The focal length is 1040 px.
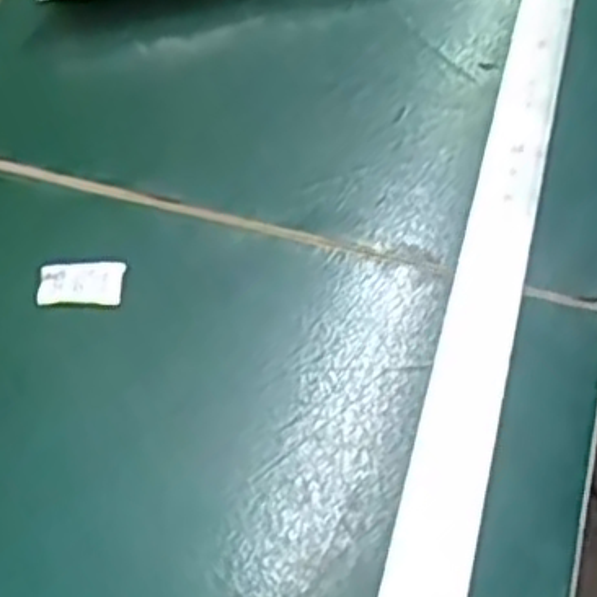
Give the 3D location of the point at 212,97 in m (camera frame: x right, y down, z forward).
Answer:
(-0.049, -0.116, 0.592)

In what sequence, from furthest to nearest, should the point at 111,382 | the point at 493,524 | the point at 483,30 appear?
1. the point at 483,30
2. the point at 111,382
3. the point at 493,524

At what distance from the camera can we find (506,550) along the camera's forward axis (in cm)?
41.7

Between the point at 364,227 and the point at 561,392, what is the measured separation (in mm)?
127

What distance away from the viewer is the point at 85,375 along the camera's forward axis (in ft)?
1.55

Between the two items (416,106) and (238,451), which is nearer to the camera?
(238,451)

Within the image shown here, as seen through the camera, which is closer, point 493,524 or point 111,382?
point 493,524

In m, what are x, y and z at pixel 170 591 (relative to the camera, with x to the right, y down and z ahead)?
(-0.049, 0.113, 0.406)

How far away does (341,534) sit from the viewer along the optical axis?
0.42 metres

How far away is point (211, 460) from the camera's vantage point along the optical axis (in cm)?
44.5

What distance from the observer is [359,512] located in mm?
426

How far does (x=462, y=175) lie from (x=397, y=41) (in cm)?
12.3

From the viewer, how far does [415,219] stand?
517 millimetres

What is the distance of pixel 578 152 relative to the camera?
22.03 inches

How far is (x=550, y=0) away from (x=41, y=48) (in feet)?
1.04

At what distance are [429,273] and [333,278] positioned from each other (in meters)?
0.05

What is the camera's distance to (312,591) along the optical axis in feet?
1.33

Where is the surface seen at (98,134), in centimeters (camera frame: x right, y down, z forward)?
(-11.1, -9.1, 57.1)

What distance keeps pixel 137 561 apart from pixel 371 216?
0.21m

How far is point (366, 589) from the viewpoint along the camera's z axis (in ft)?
1.34

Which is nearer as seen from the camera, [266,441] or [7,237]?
[266,441]

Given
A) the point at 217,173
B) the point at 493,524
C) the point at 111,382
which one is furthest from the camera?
the point at 217,173

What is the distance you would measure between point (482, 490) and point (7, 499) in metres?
0.20
